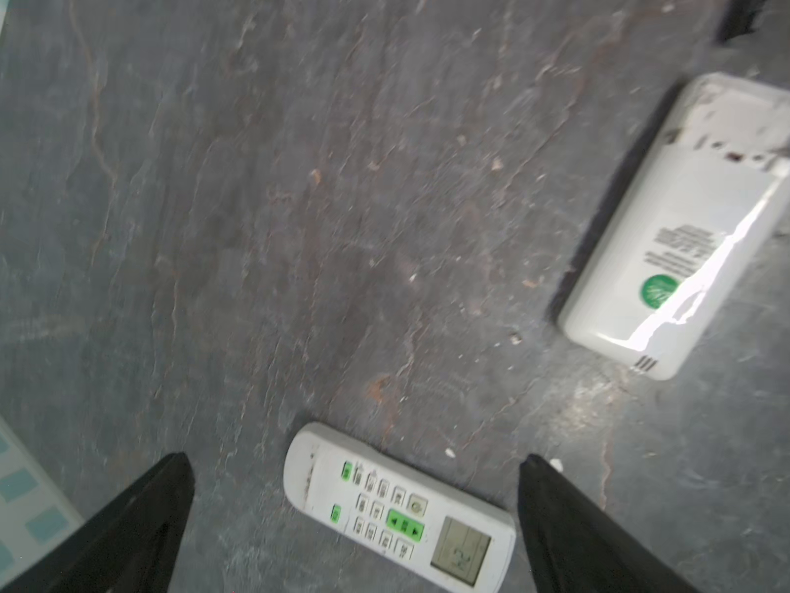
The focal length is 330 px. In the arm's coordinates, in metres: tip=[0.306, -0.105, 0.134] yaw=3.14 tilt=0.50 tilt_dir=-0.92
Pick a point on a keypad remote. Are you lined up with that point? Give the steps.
Keypad remote: at (400, 513)
Going straight down, the gripper lands at: (409, 356)
Gap right in the picture ≈ -0.004 m
Gap up in the picture ≈ -0.090 m
Picture right, in the arm's axes = (cos(yaw), sin(yaw)) = (cos(3.14), sin(3.14)) = (-1.000, 0.002)
Picture up, in the arm's axes = (-sin(yaw), cos(yaw)) = (-0.002, -1.000)
Move = gap right * picture right + gap up * picture up = -0.004 * (-1.000, 0.002) + (-0.090) * (-0.002, -1.000) = (0.004, 0.090) m
Target = tip + move = (0.306, -0.105) + (0.004, 0.090) = (0.310, -0.015) m
Length of the move = sqrt(0.004^2 + 0.090^2) = 0.090 m
Lined up (within 0.02 m)? 0.090 >= 0.02, so no
